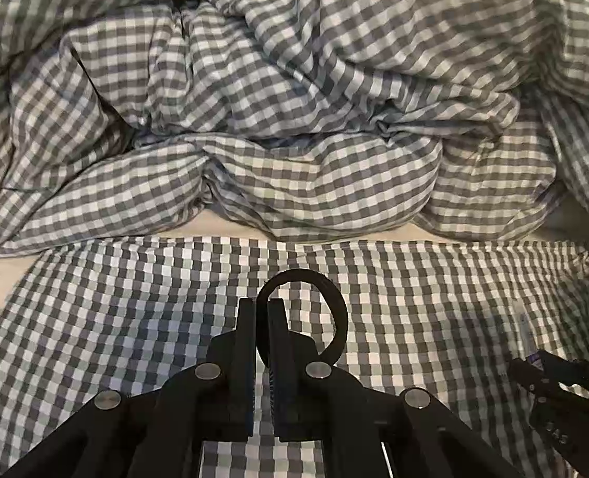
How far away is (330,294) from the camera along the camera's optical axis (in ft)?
0.443

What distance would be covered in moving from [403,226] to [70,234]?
378 millimetres

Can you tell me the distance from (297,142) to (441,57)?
0.175 meters

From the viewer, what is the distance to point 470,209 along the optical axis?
0.341m

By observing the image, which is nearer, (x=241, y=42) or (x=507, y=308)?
(x=241, y=42)

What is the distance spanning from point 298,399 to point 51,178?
13.06 inches

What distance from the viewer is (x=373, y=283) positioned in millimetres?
303

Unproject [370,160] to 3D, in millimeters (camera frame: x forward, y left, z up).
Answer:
(315, -78, 79)

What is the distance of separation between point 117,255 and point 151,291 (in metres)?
0.056

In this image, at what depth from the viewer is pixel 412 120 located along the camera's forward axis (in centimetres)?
28.3

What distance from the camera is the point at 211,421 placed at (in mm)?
63

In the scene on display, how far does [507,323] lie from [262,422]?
25.6cm

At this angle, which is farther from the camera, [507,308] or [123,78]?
[507,308]

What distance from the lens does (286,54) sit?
249mm

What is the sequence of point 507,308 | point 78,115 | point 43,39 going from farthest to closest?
point 507,308, point 78,115, point 43,39

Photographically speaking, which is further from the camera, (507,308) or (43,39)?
(507,308)

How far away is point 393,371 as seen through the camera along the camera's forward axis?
9.58 inches

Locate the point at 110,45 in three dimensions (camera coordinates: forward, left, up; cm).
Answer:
(22.8, 17.0, 18.5)

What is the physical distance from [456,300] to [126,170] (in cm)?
35.6

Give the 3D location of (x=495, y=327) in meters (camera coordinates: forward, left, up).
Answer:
(0.272, -0.206, -0.090)

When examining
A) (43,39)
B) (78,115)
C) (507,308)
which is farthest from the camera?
(507,308)

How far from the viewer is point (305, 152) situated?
0.335 metres

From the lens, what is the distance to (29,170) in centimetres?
23.7
